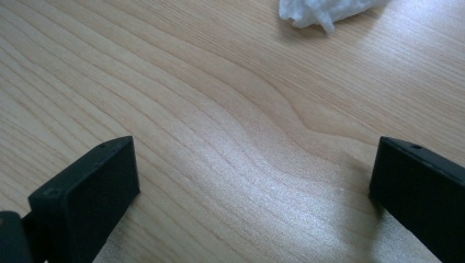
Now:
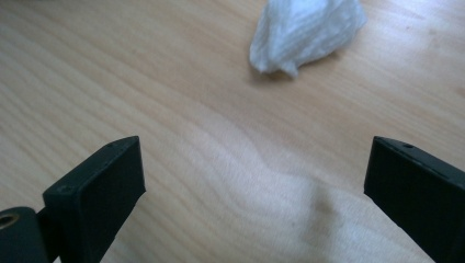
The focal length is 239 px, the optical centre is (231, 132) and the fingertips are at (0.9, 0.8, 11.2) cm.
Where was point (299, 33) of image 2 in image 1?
out of view
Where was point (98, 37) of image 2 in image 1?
out of view
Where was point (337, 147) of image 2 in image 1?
[384, 106]
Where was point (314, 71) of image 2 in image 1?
[349, 29]
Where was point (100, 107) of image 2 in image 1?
[110, 61]
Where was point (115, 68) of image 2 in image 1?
[128, 23]
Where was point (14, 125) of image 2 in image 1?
[12, 79]
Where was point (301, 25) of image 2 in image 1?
out of view
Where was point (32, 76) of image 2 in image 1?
[34, 29]
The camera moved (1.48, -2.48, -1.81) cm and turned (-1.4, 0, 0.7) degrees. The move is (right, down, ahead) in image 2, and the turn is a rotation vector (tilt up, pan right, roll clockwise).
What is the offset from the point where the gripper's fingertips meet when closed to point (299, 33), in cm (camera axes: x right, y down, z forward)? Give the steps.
Same point in image 1: out of view, so can't triangulate
Depth by eye ≈ 13.0 cm
Right of the camera = (x - centre x) * depth / focal length = (299 - 231) * 13.0 / 239 = 3.7 cm
Down from the camera = (y - centre y) * depth / focal length = (33 - 132) * 13.0 / 239 = -5.4 cm
Offset = (right, down, depth) - fingertips = (3.7, -5.4, 13.0) - (0.9, 0.8, 11.2) = (2.8, -6.2, 1.8) cm
Is that point where the fingertips would close? no
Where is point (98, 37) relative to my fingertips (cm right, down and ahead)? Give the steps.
Same point in image 1: out of view, so can't triangulate
Depth by eye ≈ 16.9 cm
Right of the camera = (x - centre x) * depth / focal length = (98 - 231) * 16.9 / 239 = -9.4 cm
Down from the camera = (y - centre y) * depth / focal length = (37 - 132) * 16.9 / 239 = -6.7 cm
Offset = (right, down, depth) - fingertips = (-9.4, -6.7, 16.9) - (0.9, 0.8, 11.2) = (-10.3, -7.5, 5.7) cm
Is that point where the fingertips would close? no
